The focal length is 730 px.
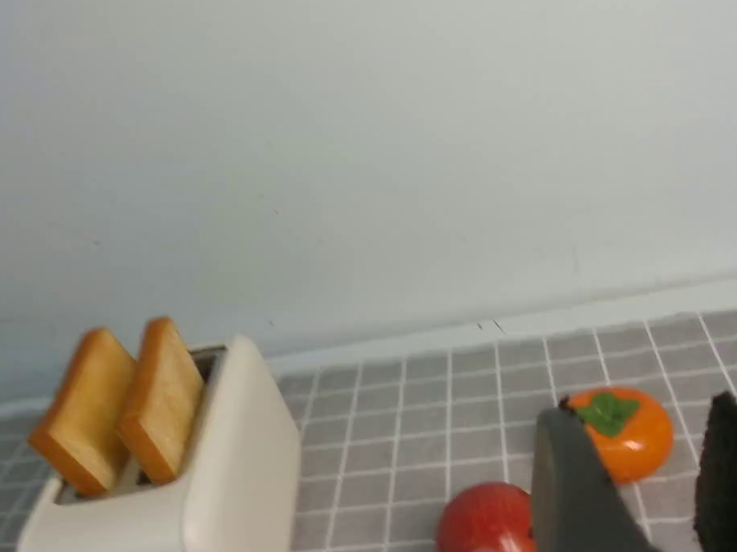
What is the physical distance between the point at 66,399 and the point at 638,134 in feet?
1.69

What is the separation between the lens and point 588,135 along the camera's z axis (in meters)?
0.66

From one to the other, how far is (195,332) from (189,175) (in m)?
0.20

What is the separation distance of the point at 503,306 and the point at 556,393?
0.454 ft

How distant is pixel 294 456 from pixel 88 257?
0.34 m

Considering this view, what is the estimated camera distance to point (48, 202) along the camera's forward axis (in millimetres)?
748

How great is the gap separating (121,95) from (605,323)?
51.0 centimetres

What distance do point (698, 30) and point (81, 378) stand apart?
54.6 cm

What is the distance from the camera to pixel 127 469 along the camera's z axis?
1.569 ft

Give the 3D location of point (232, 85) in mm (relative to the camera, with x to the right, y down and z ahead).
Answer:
(-123, -173, 659)

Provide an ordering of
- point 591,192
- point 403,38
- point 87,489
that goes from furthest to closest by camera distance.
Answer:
point 591,192 > point 403,38 > point 87,489

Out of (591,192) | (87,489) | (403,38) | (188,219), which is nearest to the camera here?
(87,489)

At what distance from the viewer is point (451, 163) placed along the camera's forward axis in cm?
68.5

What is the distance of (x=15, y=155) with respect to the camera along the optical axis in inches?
28.37

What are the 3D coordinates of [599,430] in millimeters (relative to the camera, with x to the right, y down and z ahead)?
(167, 112, 530)

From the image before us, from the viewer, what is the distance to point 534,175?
684 mm

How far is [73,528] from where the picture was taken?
434 millimetres

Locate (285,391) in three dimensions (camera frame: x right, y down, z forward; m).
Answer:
(-0.088, 0.122, 0.763)

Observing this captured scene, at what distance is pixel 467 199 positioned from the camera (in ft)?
2.31

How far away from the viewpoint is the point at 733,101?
0.63 meters

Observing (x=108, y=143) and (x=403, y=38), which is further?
(x=108, y=143)

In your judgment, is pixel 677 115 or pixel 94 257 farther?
pixel 94 257

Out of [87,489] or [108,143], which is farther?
[108,143]
